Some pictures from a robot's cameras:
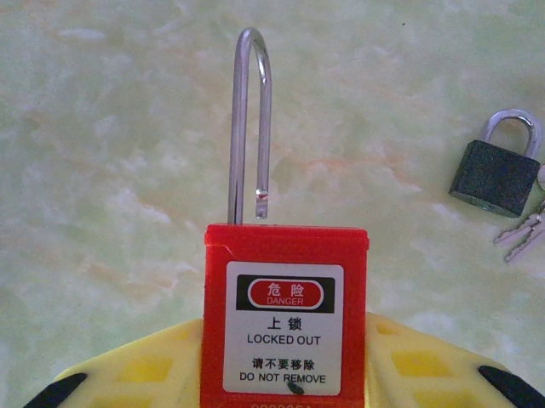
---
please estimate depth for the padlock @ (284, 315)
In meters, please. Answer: 0.072 metres from the camera.
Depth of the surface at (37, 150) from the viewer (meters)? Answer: It's roughly 0.197 metres from the lens.
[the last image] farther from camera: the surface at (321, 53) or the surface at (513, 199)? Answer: That's the surface at (321, 53).
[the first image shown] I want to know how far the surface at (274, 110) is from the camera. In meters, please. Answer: Its depth is about 0.183 metres.
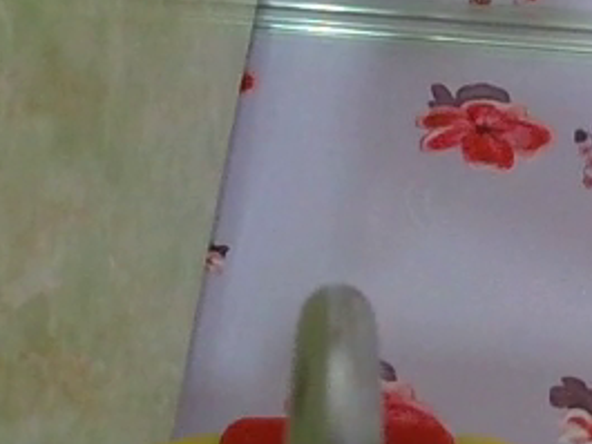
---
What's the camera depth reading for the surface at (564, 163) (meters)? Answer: About 0.767 metres.
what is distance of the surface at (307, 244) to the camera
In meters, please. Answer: 0.755 metres or so.
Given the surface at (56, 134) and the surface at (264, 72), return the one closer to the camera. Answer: The surface at (56, 134) is the nearer one.
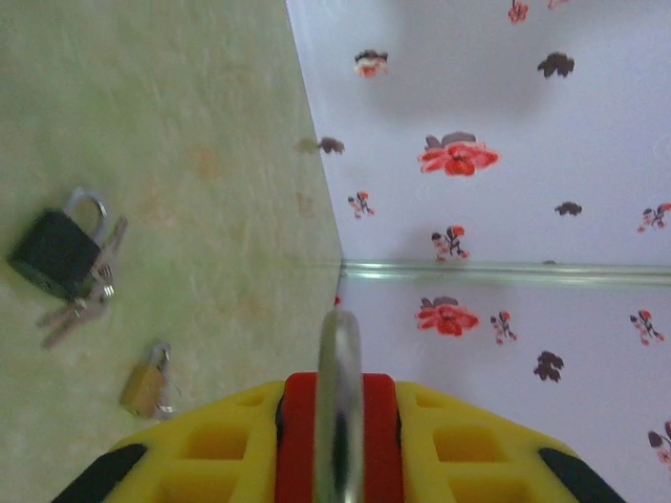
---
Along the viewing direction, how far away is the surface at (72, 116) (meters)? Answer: 0.194 metres from the camera.
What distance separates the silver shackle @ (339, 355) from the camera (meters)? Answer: The depth is 0.062 metres.
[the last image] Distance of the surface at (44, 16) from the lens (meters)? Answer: Roughly 0.178 metres.
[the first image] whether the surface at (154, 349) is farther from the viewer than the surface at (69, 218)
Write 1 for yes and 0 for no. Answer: 0
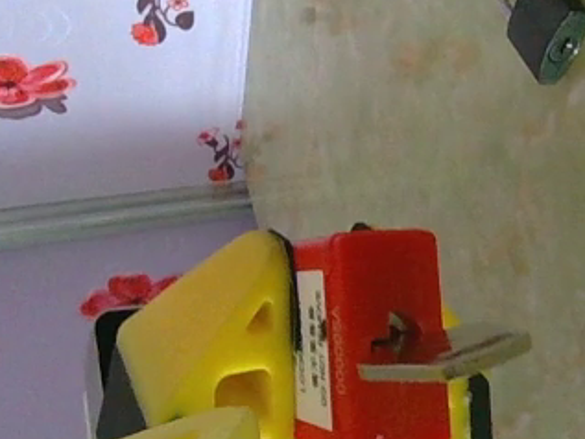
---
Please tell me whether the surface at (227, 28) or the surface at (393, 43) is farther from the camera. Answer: That would be the surface at (227, 28).
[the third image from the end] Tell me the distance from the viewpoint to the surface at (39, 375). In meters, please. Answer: Looks like 0.390 metres.
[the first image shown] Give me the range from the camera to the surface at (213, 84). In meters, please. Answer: The camera is 0.189 metres from the surface at (213, 84).
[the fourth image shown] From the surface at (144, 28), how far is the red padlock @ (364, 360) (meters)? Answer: approx 0.665 metres
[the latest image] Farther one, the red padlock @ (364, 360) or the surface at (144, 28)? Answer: I think the surface at (144, 28).
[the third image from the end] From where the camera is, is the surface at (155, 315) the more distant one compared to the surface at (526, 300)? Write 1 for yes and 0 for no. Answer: 0
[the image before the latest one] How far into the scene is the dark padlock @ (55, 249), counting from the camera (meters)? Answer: Approximately 0.172 metres.
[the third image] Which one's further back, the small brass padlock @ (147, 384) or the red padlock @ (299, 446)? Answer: It would be the small brass padlock.
